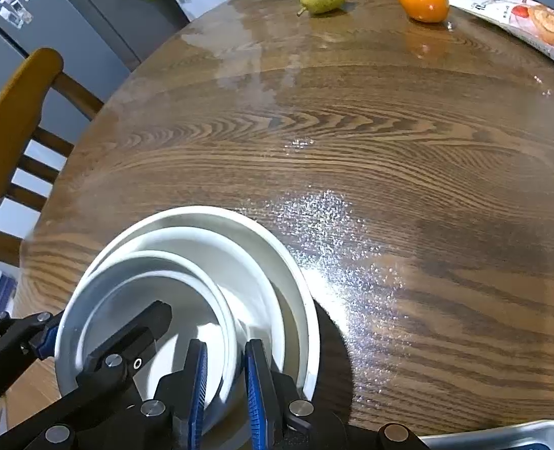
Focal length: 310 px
From this vantage point, how far off is the surface at (22, 242)? Answer in inches. Answer: 11.8 inches.
From this vantage point, how far off is the surface at (463, 271)? Answer in inches. Answer: 6.1 inches.
From this vantage point, how far off is the surface at (134, 227)? Answer in inches. Answer: 6.2 inches.
From this vantage point, how far off is the surface at (483, 248)? Answer in inches. Answer: 6.2 inches.
From this vantage point, how far off is the surface at (152, 187)? Answer in inches. Answer: 10.2 inches.
From this vantage point, how far off is the surface at (164, 396)? Answer in inches. Answer: 3.0 inches.
Estimate, in the real 3D scene, the distance from the surface at (483, 248) to the surface at (134, 227). Answer in inches. Answer: 7.9 inches.
How far does the camera sit from the surface at (154, 46)? Answer in inches. Answer: 41.7 inches.
